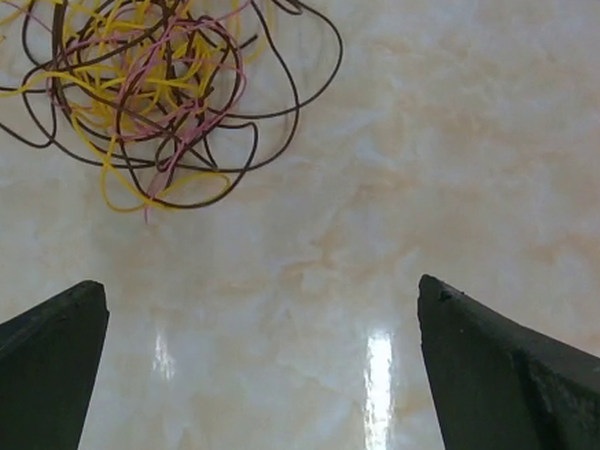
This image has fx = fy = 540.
As far as I can tell, the table at pixel x=386, y=210 is 11.8in from the camera.
Weighing pixel x=290, y=43 against pixel x=573, y=443 for camera distance, the nearer is pixel x=573, y=443.
The vector from pixel x=582, y=325 to pixel x=251, y=125 has a length of 8.6in.
Pixel x=326, y=235 is at a depth of 11.5in.
The z-distance from the camera to pixel x=515, y=280 is 12.3in.
Pixel x=275, y=3 lies at roughly 11.6in from the camera.
From the viewpoint of this photo, pixel x=251, y=125 is 11.4in away.
In camera coordinates, pixel x=582, y=325 has a depth of 12.5in.
